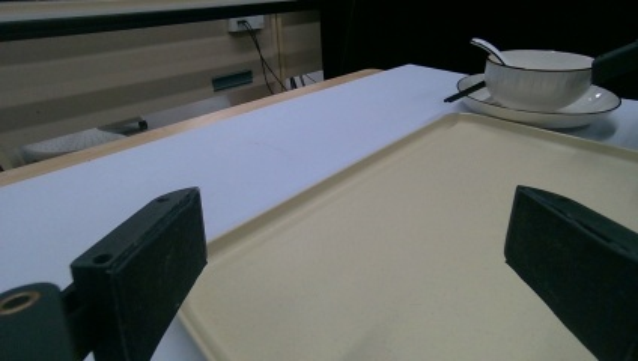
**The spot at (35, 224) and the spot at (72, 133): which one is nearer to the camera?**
The spot at (35, 224)

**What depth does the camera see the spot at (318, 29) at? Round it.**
156 centimeters

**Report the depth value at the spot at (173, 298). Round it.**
8 centimeters

